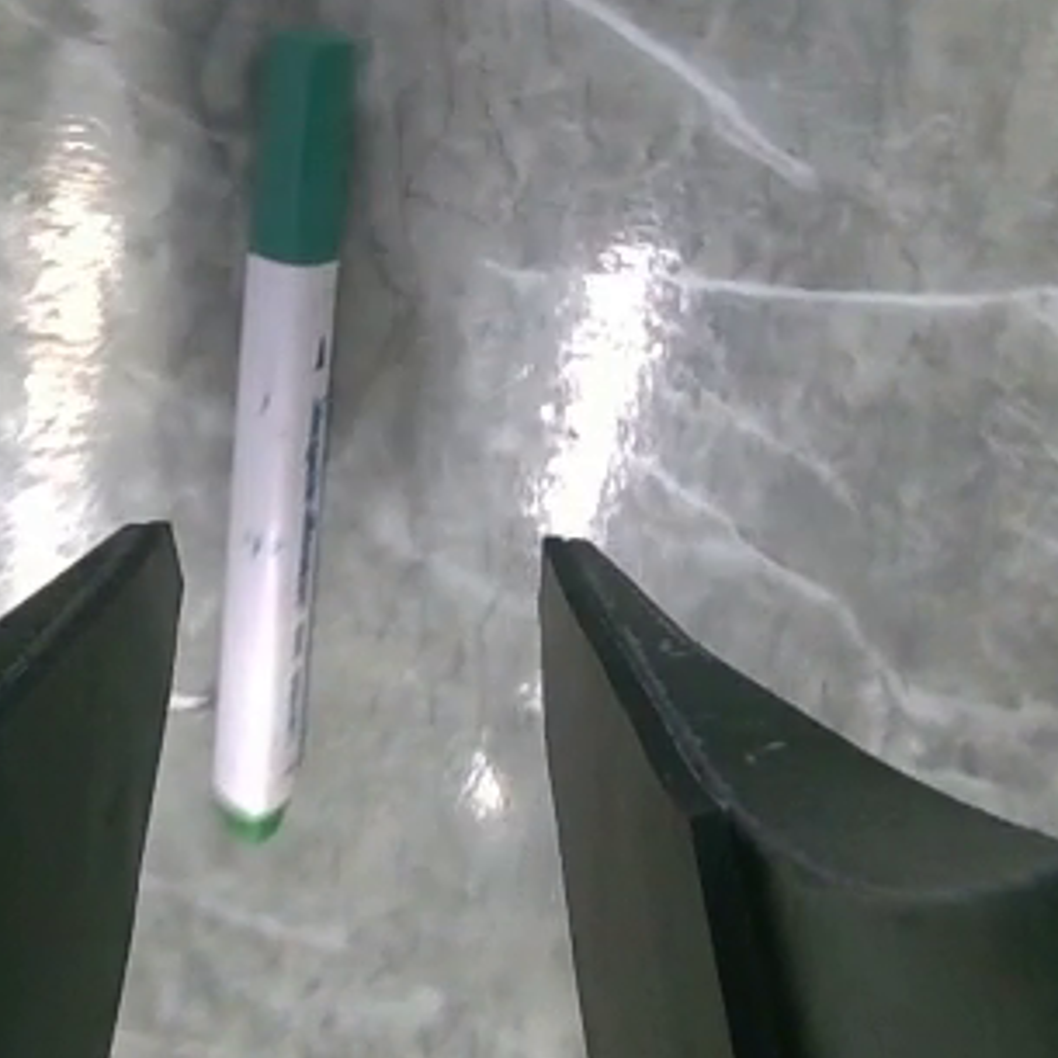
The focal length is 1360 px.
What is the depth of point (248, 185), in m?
0.192
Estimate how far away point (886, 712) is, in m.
0.226
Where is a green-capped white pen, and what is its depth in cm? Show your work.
Position in the image: (279, 428)
Endpoints: (255, 834), (309, 31)
Span in pixels = sqrt((309 - 255)^2 + (834 - 31)^2) = 805 px
Physical span ≈ 12.5 cm
Distance from the camera = focal length * physical span / span in pixels = 1360 * 12.5 / 805 = 21.1 cm
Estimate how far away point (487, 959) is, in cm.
23.5
